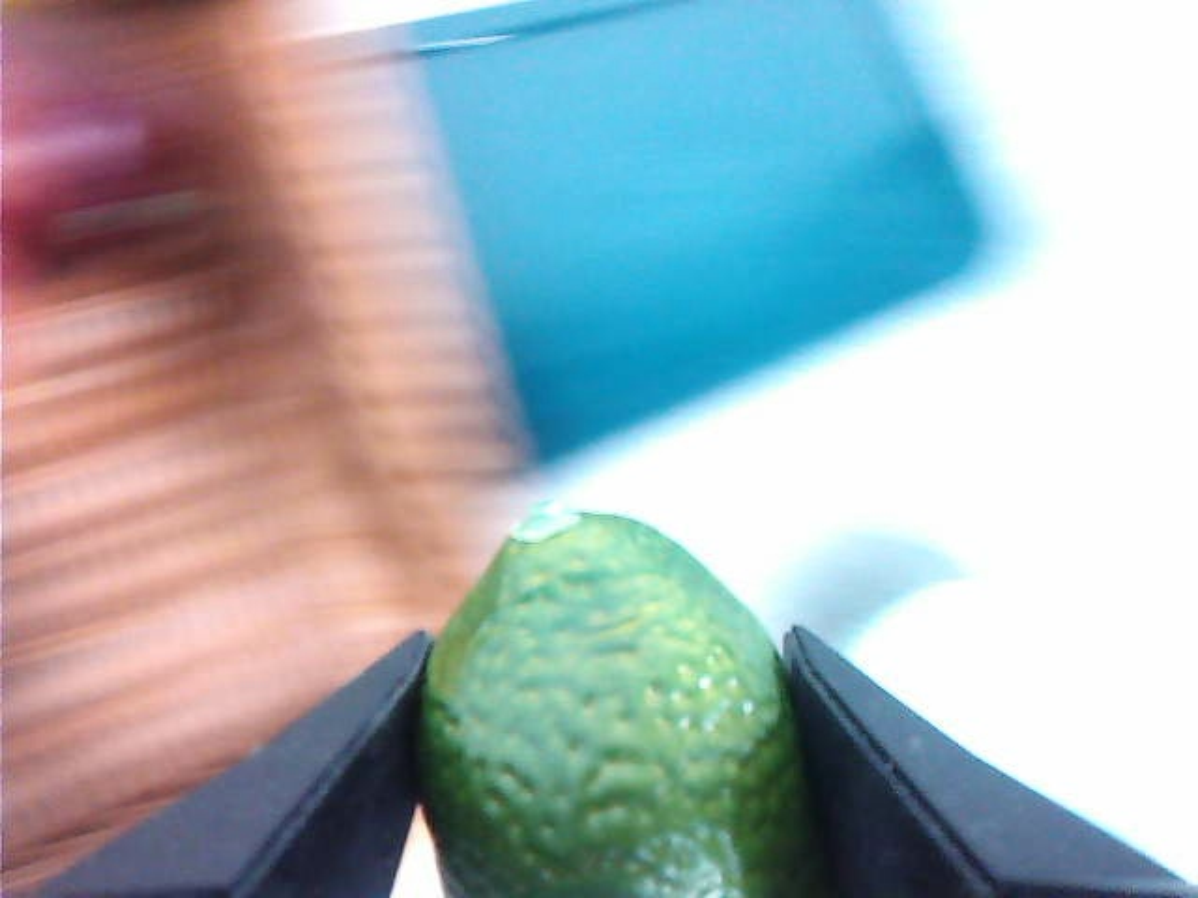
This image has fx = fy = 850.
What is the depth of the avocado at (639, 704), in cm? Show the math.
Physical span: about 4.5 cm
Endpoints: (422, 704), (788, 704)
Apparent span = 788 - 422 = 366 px
Distance from the camera = focal length * physical span / apparent span = 850 * 4.5 / 366 = 10.5 cm
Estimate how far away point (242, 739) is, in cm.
23.5
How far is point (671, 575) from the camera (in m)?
0.11
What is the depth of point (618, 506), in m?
0.28
